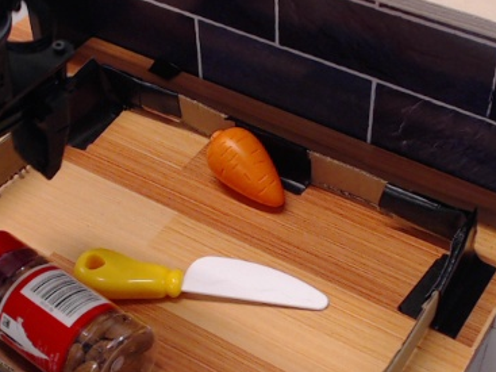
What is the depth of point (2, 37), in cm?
30.6
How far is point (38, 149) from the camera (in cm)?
39.7
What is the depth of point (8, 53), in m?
0.326
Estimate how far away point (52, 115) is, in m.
0.370
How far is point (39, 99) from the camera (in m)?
0.374
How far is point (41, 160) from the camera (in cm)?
40.2
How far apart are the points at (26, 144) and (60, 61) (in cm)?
5.7
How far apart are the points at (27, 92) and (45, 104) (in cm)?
1.9
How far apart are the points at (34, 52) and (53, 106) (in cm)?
2.5
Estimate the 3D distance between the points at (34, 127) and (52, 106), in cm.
2.2
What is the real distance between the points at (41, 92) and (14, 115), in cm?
1.6
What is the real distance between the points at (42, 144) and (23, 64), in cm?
4.3
